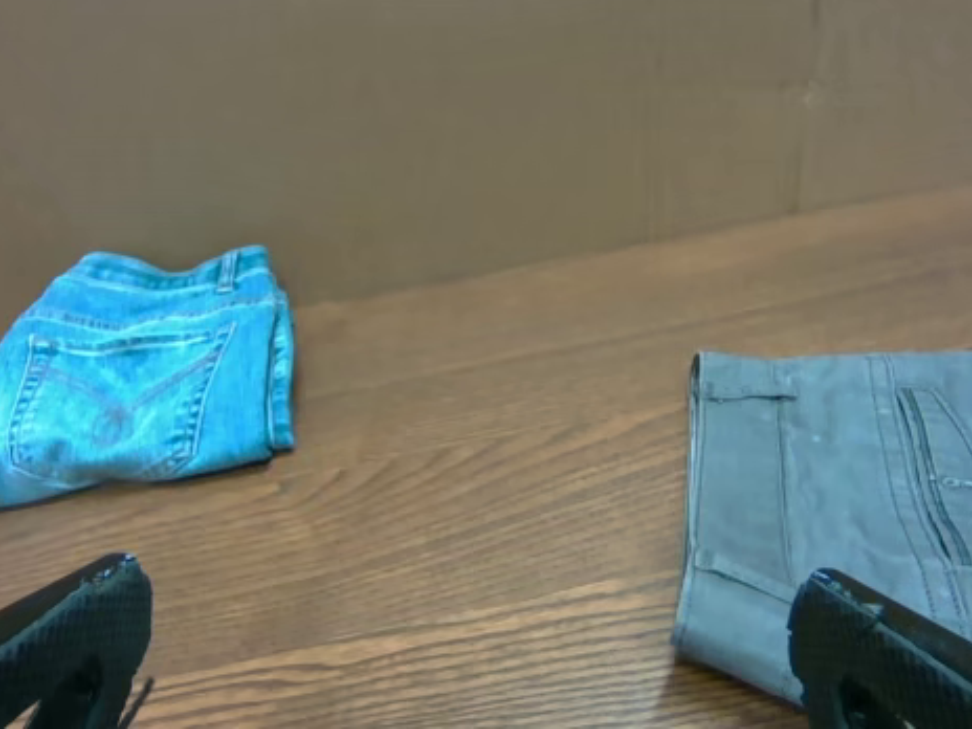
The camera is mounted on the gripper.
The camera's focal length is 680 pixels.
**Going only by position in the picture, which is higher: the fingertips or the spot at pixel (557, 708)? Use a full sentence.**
In the picture, the fingertips appear higher than the spot at pixel (557, 708).

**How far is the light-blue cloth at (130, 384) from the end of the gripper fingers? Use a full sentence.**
From the fingertips, the distance to the light-blue cloth at (130, 384) comes to 42.7 centimeters.

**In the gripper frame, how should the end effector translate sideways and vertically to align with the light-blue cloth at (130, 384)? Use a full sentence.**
The in-plane displacement from the gripper axis to the light-blue cloth at (130, 384) amounts to 23.2 centimeters to the left and 14.6 centimeters down.

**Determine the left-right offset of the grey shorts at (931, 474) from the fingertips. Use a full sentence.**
The left/right displacement of the grey shorts at (931, 474) relative to the tool tip is 22.3 centimeters to the right.

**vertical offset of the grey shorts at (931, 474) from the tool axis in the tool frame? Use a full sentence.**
The TCP, moving up or down in the gripper's own frame to center on the grey shorts at (931, 474), needs to go 12.6 centimeters down.

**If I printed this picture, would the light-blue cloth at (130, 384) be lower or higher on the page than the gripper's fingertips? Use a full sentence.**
In the picture, the light-blue cloth at (130, 384) appears higher than the gripper's fingertips.

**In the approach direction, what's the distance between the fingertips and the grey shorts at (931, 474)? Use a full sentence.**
To be level with the grey shorts at (931, 474), the gripper must still advance 20.0 centimeters.

